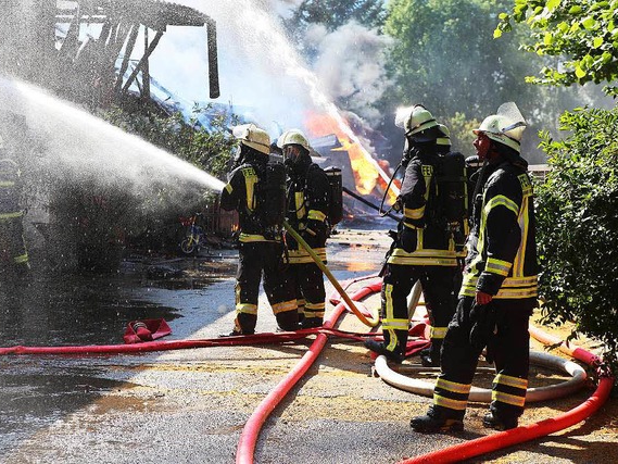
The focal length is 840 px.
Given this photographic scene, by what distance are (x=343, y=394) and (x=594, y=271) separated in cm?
177

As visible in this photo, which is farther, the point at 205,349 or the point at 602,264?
the point at 205,349

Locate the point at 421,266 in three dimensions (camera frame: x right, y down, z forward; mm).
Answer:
(848, 261, 6314)

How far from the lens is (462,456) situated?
161 inches

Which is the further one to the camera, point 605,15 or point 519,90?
point 519,90

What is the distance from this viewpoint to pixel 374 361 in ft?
21.7

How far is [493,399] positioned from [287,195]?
11.6 ft

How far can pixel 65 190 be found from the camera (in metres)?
12.3

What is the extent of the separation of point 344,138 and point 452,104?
35.7 ft

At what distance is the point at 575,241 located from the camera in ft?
17.5

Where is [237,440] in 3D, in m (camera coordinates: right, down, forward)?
(-0.38, 1.09, 4.40)

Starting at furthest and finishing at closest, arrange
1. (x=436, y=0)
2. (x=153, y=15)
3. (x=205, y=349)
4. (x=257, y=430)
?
(x=436, y=0) → (x=153, y=15) → (x=205, y=349) → (x=257, y=430)

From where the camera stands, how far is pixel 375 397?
5437 millimetres

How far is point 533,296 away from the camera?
4.75 metres

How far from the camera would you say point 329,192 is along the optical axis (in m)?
7.75

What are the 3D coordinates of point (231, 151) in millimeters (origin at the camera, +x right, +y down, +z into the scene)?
(-1350, -1406, 14669)

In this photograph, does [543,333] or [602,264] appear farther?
[543,333]

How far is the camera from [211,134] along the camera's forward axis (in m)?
14.9

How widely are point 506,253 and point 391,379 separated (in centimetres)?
150

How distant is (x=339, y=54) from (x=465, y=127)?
1151cm

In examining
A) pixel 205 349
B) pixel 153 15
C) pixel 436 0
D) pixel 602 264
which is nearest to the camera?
pixel 602 264

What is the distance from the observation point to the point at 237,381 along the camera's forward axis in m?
5.73

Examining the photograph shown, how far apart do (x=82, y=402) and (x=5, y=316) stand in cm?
348
